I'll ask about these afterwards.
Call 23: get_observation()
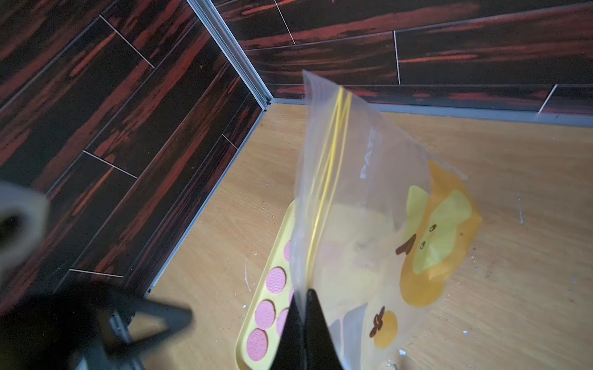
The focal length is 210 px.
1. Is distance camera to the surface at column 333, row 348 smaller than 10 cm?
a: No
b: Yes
b
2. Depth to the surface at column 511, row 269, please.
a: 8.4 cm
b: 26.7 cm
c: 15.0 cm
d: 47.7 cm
b
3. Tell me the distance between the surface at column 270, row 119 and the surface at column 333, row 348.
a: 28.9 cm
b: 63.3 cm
b
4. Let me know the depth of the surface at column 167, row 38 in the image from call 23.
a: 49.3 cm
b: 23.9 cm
a
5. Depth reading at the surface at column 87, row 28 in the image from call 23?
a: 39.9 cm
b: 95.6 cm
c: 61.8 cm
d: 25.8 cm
a
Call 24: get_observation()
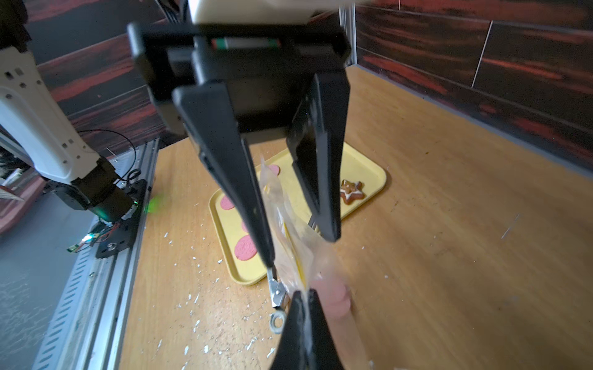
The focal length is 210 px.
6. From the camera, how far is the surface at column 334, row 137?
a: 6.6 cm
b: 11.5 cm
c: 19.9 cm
b
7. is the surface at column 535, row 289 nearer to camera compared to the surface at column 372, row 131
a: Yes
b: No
a
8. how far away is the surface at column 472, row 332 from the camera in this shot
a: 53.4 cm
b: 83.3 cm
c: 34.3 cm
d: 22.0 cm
d
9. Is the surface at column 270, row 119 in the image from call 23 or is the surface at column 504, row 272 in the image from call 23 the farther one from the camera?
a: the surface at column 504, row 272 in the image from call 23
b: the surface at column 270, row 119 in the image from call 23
b
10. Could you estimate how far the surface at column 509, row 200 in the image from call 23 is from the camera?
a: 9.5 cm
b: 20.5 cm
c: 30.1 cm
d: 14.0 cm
c
